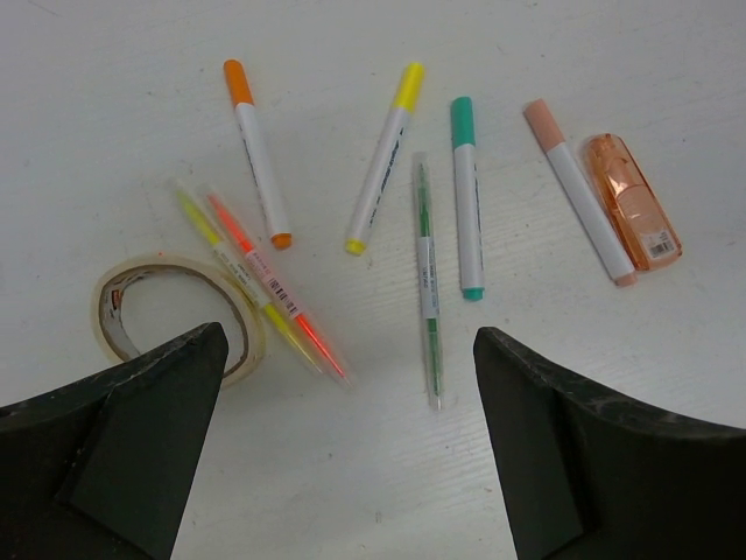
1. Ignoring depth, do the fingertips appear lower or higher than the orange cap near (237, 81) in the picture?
lower
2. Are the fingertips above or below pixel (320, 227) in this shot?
below
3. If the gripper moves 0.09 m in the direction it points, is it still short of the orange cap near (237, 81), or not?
yes
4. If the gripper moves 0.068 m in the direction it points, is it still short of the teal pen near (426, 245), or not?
yes
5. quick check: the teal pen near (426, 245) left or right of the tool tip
right
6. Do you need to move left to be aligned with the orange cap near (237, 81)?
yes
